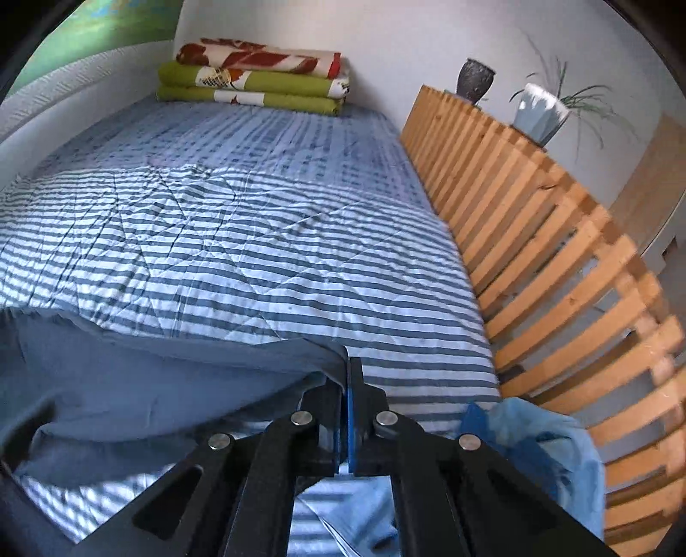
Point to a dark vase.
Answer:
(474,79)

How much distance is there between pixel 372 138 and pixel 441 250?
59.4 cm

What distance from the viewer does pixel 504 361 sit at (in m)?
0.327

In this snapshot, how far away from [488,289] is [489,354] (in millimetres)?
107

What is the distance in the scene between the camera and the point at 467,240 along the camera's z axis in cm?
46.4

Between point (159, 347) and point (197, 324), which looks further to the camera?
point (197, 324)

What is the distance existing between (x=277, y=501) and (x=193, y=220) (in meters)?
0.407

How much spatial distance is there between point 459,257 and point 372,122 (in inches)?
34.21

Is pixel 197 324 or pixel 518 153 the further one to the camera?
pixel 518 153

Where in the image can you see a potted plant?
[543,109]

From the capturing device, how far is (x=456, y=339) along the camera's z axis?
0.342 meters

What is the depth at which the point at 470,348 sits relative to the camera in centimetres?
34.0

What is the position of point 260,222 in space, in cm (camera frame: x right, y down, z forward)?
(-12.4, -10.9, 38.2)

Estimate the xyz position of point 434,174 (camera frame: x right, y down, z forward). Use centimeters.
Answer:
(24.2, -31.7, 62.8)

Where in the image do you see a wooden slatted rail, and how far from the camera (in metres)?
[558, 257], 0.256 metres

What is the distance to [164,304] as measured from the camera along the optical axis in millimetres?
261

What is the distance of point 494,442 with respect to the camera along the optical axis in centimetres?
23.6

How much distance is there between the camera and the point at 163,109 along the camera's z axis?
0.696 m

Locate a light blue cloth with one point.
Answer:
[537,434]

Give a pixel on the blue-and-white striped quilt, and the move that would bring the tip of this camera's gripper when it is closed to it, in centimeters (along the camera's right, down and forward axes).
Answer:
[236, 240], offset (-14.9, -11.2, 21.8)

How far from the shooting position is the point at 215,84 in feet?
2.403
